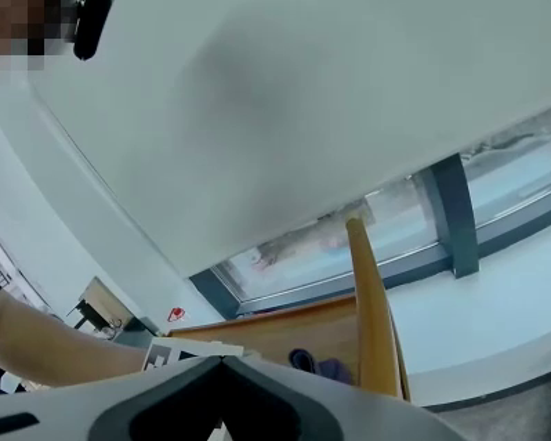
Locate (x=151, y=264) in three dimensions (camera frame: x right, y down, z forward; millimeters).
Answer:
(-480, 163, 704)

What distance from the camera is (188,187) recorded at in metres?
0.577

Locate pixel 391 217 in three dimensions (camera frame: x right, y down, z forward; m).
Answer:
(0.385, -0.018, 0.684)

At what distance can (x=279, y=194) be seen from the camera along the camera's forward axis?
0.525 m

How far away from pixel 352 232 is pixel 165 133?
528 millimetres

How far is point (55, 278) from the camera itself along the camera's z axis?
0.803 metres

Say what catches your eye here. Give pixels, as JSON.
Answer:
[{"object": "cloth", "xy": [325, 367]}]

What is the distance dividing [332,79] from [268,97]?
133mm

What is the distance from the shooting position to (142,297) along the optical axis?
24.23 inches

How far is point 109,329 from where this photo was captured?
21.04 inches

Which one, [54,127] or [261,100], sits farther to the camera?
[54,127]

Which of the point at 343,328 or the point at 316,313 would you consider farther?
the point at 316,313

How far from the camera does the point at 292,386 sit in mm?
67

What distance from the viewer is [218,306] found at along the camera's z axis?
872 millimetres

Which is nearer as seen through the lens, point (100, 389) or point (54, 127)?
point (100, 389)

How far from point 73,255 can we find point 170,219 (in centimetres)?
44.1

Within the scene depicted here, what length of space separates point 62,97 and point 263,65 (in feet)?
2.594

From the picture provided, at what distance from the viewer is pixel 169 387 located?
5.5 centimetres
